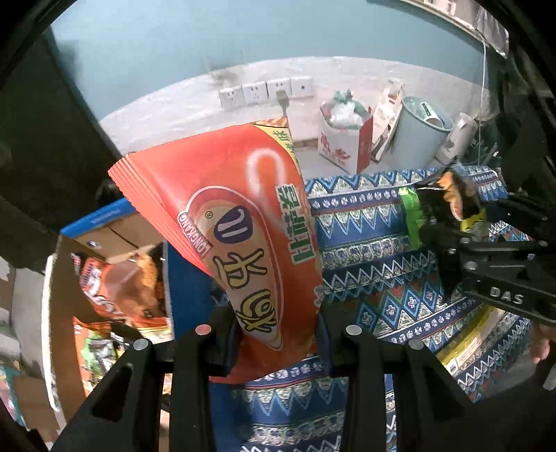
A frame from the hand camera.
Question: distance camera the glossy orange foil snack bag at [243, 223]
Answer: 0.079 m

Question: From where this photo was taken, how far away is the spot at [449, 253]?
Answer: 0.118 m

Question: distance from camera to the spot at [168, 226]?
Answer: 0.078 m

